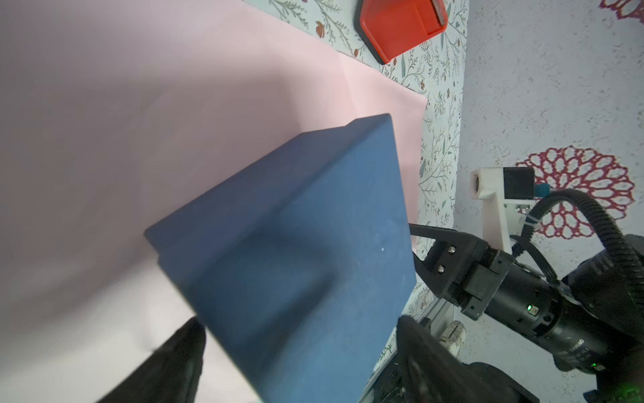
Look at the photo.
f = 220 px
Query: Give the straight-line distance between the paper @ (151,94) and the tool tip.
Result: 5.0 in
